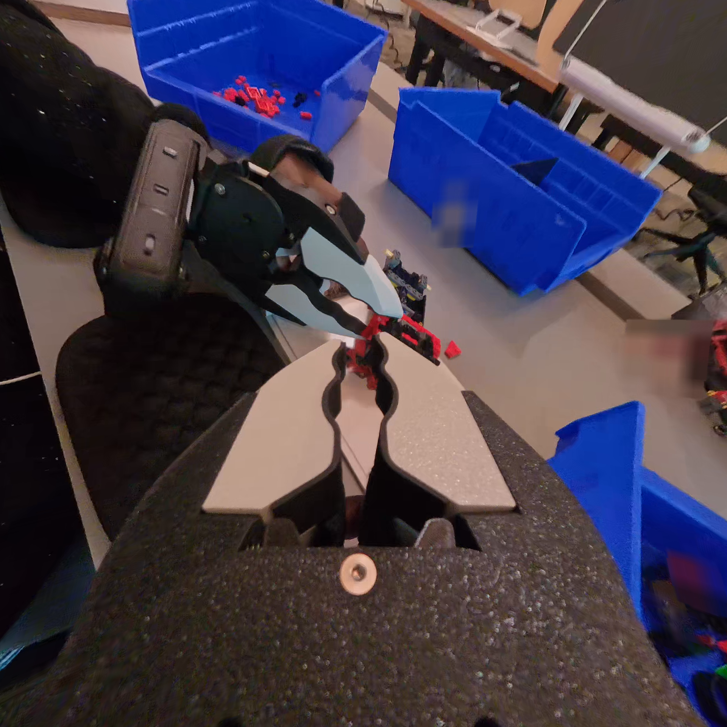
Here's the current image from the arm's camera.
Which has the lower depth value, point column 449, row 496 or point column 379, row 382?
point column 449, row 496
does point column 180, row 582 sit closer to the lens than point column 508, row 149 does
yes
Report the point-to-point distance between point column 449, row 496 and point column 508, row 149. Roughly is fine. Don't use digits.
fifty-nine centimetres
